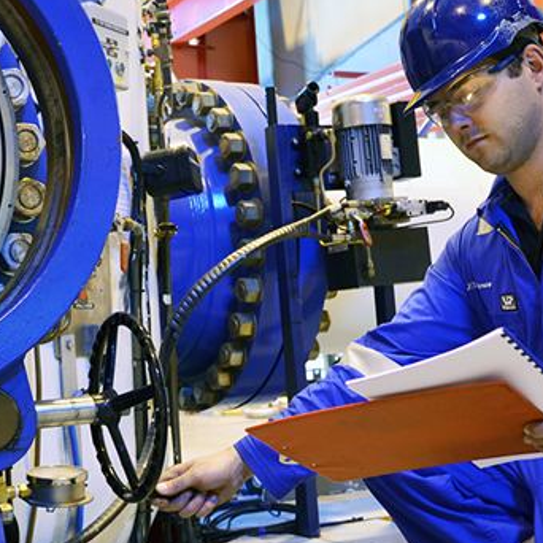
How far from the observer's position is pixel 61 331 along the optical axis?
1641mm

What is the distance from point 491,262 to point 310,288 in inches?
58.7

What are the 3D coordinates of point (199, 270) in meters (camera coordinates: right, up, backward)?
(-0.23, 0.00, -3.10)

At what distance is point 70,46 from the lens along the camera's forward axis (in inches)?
53.5

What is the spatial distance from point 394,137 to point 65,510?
1.65 m

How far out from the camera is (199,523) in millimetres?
2798

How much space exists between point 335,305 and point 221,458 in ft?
7.88

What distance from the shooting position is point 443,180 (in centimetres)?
393

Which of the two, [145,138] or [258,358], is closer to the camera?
[145,138]

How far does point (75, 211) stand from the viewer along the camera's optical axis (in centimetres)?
135

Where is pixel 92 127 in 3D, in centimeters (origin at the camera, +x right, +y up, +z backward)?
(-25, 20, -137)

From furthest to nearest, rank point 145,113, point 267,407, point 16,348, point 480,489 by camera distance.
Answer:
1. point 267,407
2. point 145,113
3. point 480,489
4. point 16,348

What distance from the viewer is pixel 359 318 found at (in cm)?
380

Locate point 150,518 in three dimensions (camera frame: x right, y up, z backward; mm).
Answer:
(-281, -571, -2231)

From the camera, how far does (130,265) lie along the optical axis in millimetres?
2167

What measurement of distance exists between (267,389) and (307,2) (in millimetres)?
6556

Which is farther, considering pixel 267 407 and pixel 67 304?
pixel 267 407

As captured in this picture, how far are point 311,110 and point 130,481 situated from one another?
69.8 inches

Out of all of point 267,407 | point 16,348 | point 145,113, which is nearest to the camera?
point 16,348

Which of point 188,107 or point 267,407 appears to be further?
point 267,407

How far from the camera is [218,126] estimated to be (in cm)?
324

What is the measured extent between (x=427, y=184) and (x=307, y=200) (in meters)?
1.01

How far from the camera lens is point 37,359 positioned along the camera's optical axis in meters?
1.82
